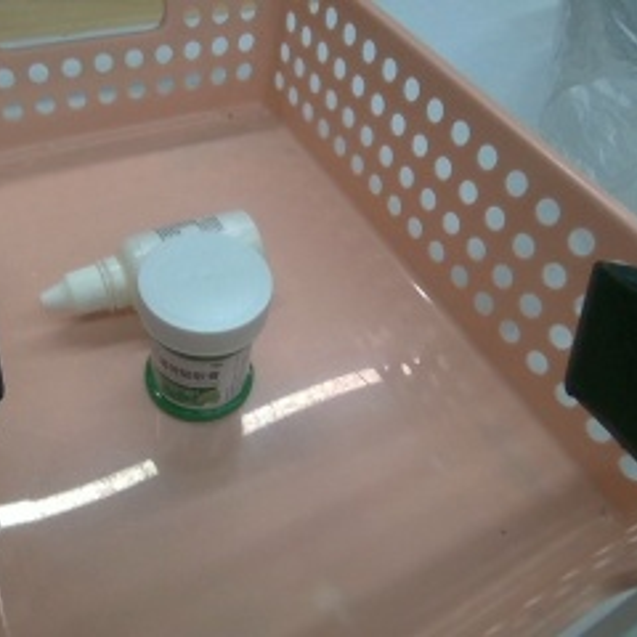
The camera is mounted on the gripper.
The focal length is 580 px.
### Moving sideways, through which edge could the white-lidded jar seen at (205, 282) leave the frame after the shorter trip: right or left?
left

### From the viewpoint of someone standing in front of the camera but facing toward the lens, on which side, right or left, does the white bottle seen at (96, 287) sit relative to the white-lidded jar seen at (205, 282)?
right

